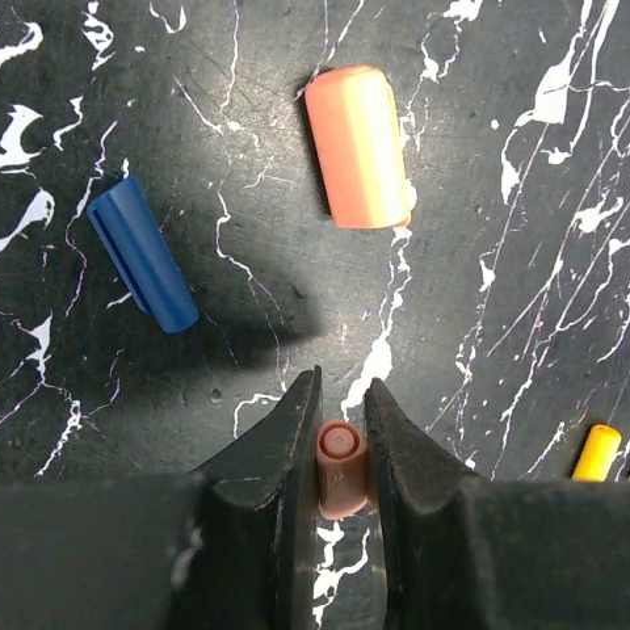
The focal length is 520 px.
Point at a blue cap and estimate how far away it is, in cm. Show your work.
Position in the image: (121, 217)
Edges: (109, 191), (177, 331)
Span in pixels = sqrt((177 - 109)^2 + (331 - 191)^2) = 156 px
Physical span ≈ 4.0 cm
Distance from the camera = focal length * physical span / span in pixels = 520 * 4.0 / 156 = 13.3 cm
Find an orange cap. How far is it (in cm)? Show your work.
Position in the image: (349, 101)
Edges: (344, 69), (370, 227)
Span in pixels = sqrt((370 - 344)^2 + (227 - 69)^2) = 160 px
Physical span ≈ 3.9 cm
Distance from the camera = focal length * physical span / span in pixels = 520 * 3.9 / 160 = 12.7 cm
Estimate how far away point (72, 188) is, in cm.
12.9
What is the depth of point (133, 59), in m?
0.124
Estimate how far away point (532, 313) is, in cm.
19.6
